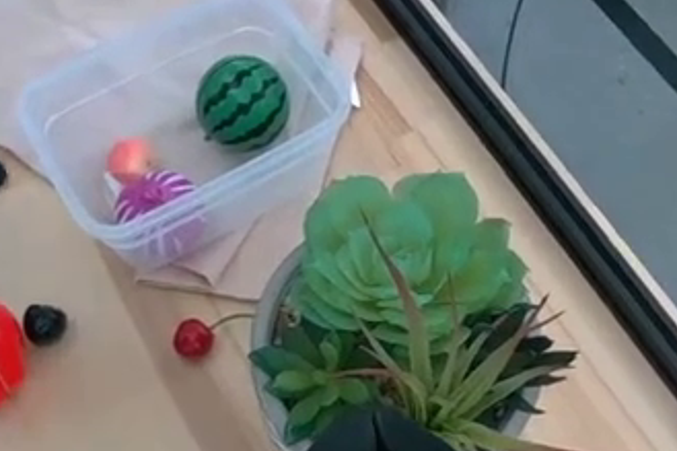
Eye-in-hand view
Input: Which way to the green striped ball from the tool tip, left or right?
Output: left
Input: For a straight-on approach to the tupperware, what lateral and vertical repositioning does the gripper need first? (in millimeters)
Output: 103 millimetres left, 25 millimetres up
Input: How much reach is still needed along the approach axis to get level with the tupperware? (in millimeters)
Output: roughly 394 millimetres
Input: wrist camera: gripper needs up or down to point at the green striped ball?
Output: up
